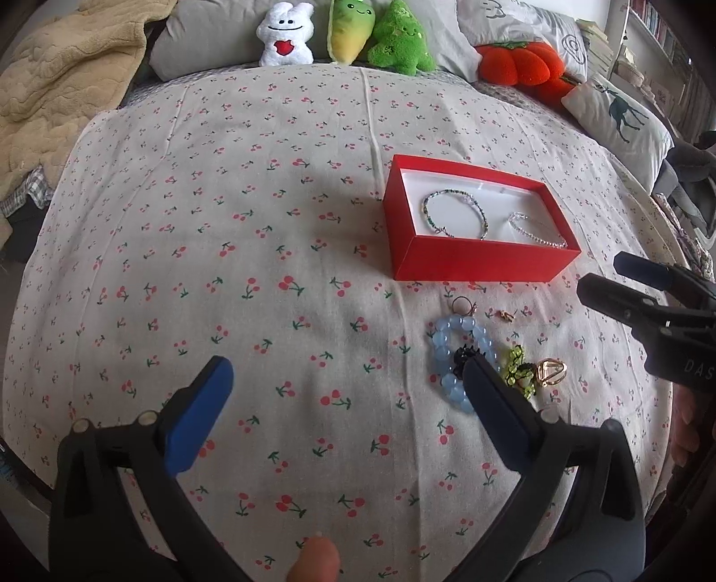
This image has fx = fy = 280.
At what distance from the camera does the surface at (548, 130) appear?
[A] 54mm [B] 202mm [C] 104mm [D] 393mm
[D] 393mm
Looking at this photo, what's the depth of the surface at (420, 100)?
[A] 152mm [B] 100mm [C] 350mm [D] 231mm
[C] 350mm
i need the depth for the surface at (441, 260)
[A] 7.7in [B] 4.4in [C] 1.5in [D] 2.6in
[A] 7.7in
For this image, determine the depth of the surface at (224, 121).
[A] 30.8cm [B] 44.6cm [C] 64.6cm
[A] 30.8cm
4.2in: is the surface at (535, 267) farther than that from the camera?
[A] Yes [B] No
[A] Yes
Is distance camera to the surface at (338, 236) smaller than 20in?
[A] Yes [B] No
[A] Yes
